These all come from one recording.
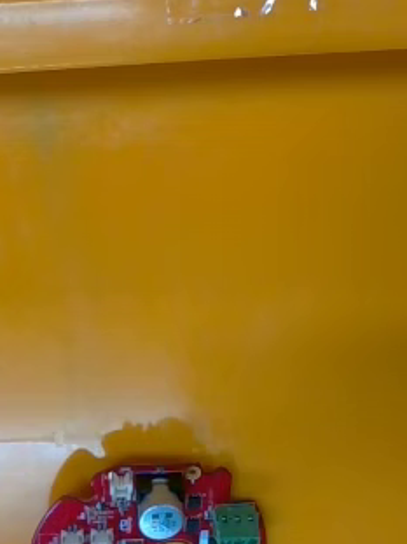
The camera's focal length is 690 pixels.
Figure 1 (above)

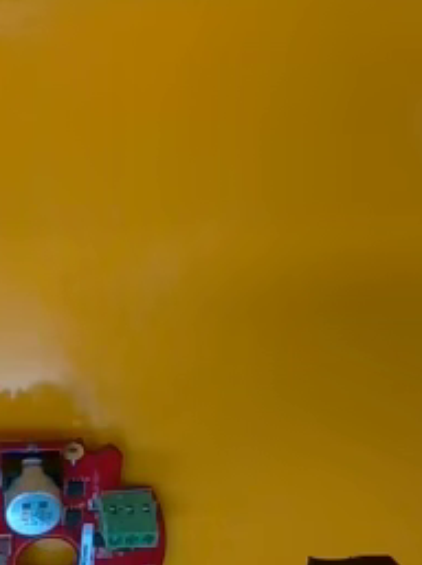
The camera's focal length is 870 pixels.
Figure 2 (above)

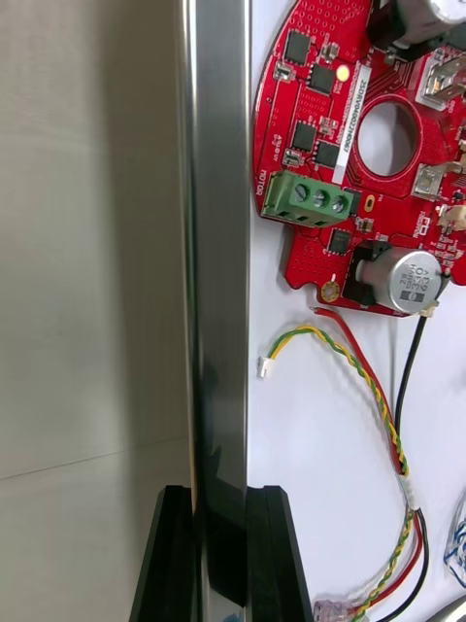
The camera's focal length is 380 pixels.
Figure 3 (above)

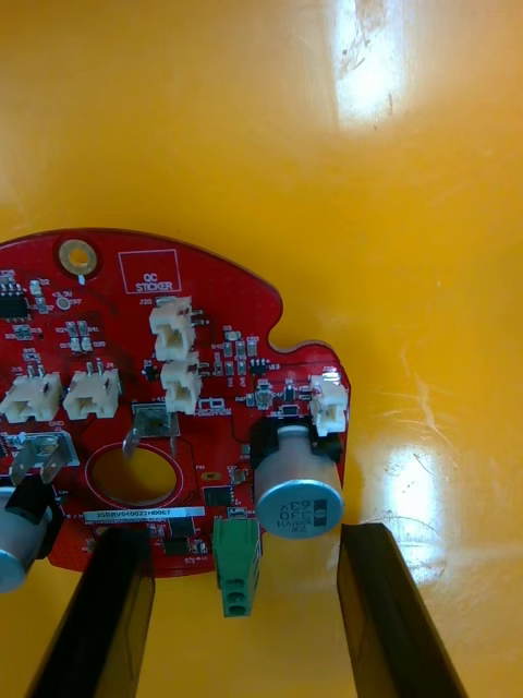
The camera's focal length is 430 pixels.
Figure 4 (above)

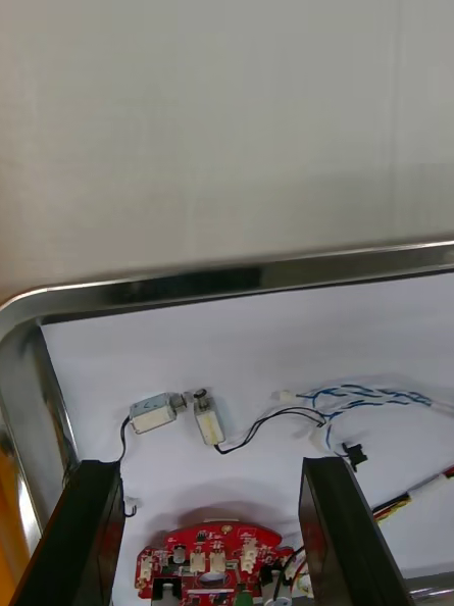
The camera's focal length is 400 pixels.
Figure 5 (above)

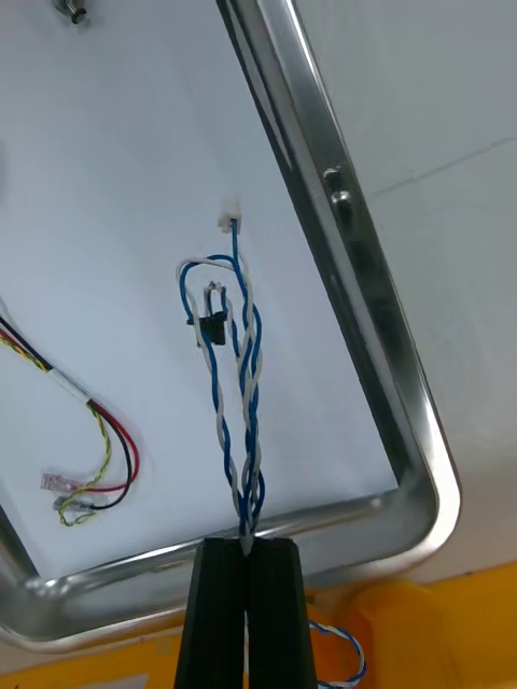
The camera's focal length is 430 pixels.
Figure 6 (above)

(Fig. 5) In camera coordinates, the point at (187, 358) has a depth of 0.198 meters.
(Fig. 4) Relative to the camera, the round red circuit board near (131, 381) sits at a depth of 0.080 meters.
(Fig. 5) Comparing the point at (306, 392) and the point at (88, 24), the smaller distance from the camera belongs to the point at (88, 24).
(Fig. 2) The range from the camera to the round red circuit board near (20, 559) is 0.272 meters.
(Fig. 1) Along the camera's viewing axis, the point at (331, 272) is 0.229 meters out.
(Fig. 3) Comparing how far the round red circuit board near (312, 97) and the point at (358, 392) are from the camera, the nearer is the round red circuit board near (312, 97).
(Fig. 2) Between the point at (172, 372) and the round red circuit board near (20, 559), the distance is 0.078 meters.
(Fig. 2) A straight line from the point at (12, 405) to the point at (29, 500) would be 0.029 meters long.
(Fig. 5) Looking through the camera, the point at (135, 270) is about 0.183 meters away.
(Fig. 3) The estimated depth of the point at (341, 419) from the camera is 0.157 meters.
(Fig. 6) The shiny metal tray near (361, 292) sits 0.159 meters from the camera.
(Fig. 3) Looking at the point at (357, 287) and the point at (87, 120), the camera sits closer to the point at (87, 120).
